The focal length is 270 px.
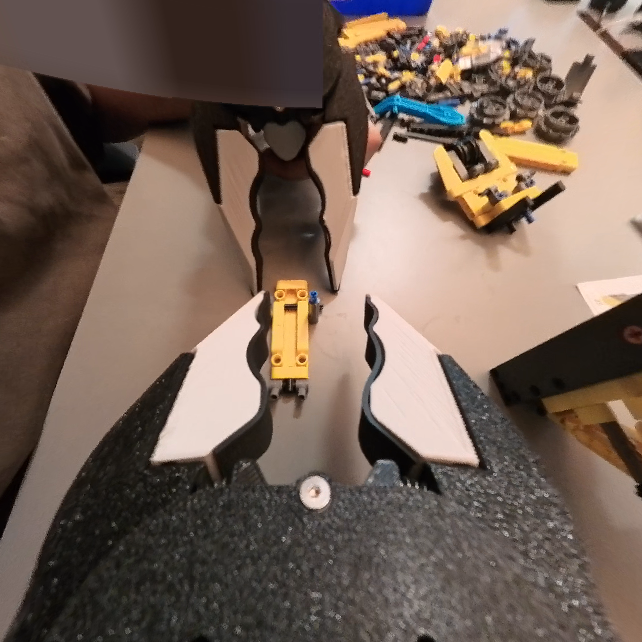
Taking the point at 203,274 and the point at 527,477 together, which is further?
the point at 203,274

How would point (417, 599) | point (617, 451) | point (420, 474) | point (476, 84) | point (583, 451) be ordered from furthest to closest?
1. point (476, 84)
2. point (583, 451)
3. point (617, 451)
4. point (420, 474)
5. point (417, 599)

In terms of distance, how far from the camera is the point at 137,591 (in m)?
0.040

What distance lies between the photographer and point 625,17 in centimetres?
40.5

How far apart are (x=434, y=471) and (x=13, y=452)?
0.215m

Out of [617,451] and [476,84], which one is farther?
[476,84]

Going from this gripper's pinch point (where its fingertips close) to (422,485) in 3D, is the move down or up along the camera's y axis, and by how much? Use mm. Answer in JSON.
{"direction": "down", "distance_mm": 55}

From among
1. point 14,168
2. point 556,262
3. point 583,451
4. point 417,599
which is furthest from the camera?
point 556,262

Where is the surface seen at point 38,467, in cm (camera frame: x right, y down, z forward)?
(-16.1, 8.3, 15.3)

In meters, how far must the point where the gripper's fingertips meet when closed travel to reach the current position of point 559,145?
0.324

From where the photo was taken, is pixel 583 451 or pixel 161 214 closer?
pixel 583 451

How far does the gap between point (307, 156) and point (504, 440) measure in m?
0.170

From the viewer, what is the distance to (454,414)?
0.072m

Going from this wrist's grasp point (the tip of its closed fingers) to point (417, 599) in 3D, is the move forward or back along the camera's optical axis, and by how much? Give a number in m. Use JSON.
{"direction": "back", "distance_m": 0.113}

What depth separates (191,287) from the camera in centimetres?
20.4

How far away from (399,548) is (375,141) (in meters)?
0.226

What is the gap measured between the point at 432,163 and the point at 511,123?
102mm

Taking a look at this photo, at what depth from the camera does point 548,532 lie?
0.050 meters

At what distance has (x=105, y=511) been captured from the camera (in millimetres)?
52

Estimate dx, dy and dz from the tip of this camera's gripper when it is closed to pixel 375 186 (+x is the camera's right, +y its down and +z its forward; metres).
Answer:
(0.051, -0.111, 0.099)

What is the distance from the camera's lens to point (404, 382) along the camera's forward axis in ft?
0.267

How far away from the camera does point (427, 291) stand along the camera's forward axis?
0.204m

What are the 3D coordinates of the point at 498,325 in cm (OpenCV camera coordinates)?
(12.7, 0.3, 19.3)

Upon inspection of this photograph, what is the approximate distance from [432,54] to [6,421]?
54.4cm

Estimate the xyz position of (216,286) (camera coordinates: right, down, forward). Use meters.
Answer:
(-0.079, -0.027, 0.205)

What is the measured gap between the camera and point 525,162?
261mm
